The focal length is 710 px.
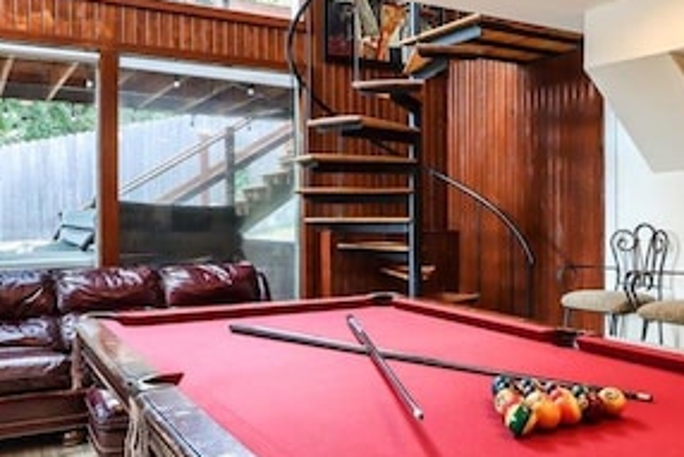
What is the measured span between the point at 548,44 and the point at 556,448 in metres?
4.09

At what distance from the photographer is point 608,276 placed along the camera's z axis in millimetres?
4992

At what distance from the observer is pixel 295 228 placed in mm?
5995

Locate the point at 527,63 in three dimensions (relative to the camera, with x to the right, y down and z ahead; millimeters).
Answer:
(1511, -1334, 5644)

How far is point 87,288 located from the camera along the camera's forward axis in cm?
472

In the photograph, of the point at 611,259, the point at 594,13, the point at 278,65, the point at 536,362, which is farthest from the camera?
the point at 278,65

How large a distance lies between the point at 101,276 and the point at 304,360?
9.72ft

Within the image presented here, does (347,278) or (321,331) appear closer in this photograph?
(321,331)

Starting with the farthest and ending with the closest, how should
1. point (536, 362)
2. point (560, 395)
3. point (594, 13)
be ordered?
point (594, 13) → point (536, 362) → point (560, 395)

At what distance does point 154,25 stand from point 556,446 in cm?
480

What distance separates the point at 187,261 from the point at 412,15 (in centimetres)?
253

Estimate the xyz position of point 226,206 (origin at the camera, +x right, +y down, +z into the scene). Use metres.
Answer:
(-0.91, -0.17, 5.87)

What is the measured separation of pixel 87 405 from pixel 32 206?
6.04 feet

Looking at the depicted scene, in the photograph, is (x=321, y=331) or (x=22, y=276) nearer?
(x=321, y=331)

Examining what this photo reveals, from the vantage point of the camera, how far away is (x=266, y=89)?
19.8ft

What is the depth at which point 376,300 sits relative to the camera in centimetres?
357

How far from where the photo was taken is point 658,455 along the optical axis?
51.6 inches

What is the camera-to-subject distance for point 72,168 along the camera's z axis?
17.5ft

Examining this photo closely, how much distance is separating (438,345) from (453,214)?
160 inches

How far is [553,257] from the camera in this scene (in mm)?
5516

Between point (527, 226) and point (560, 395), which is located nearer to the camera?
point (560, 395)

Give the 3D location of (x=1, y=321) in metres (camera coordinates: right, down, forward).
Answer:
(-2.06, 0.57, 4.55)

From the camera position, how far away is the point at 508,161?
586cm
